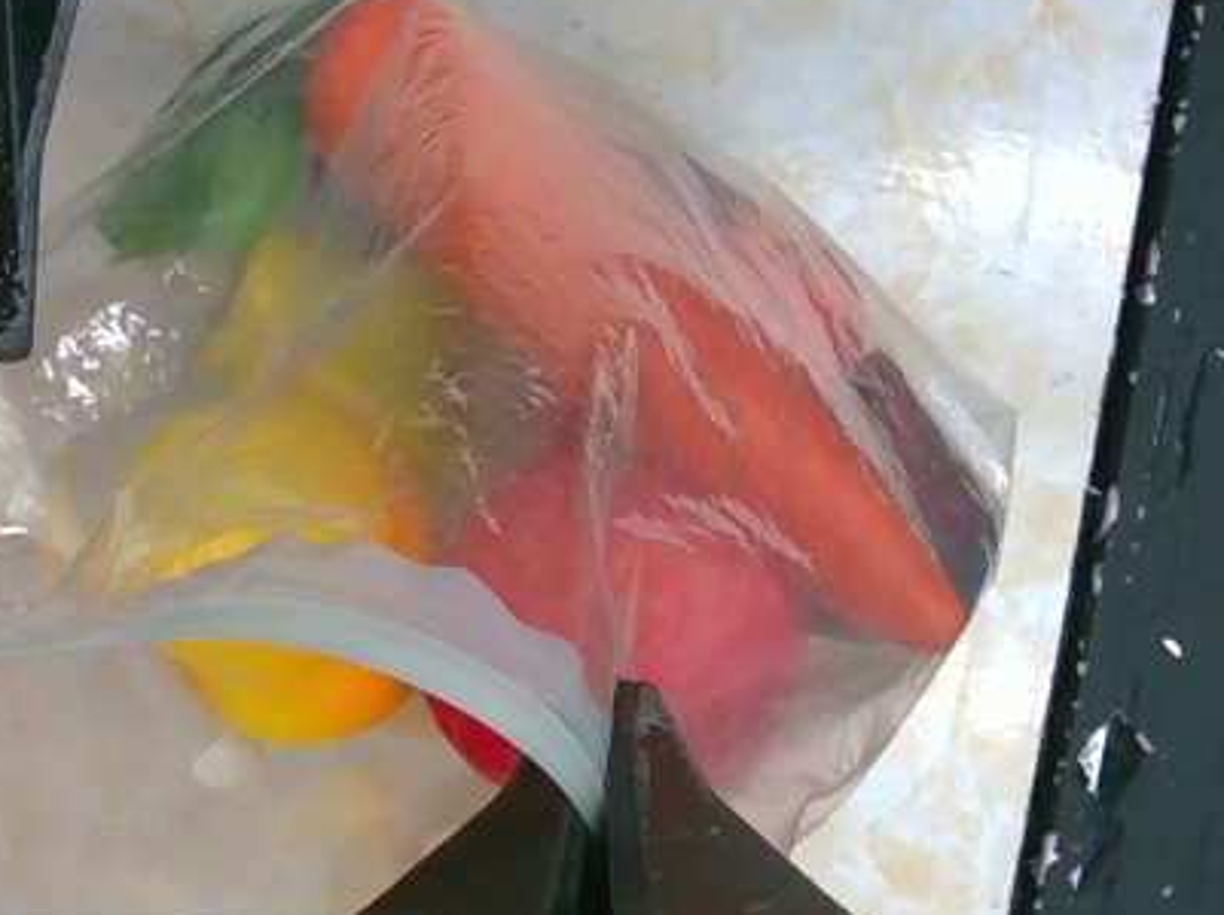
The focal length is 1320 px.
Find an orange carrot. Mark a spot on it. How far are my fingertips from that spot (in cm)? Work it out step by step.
Where the fingertips would meet: at (610, 715), depth ≈ 14.9 cm
Orange carrot: at (700, 321), depth ≈ 23.8 cm
Ahead = object depth - fingertip depth = 23.8 - 14.9 = 8.9 cm
Right of the fingertips ≈ 1.6 cm
Down from the fingertips ≈ -5.9 cm
Total distance = sqrt(ahead^2 + right^2 + down^2) = sqrt(8.9^2 + 1.6^2 + (-5.9)^2) = 10.8 cm
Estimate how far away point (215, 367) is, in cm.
23.5
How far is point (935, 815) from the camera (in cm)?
35.2
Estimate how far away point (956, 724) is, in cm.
35.2
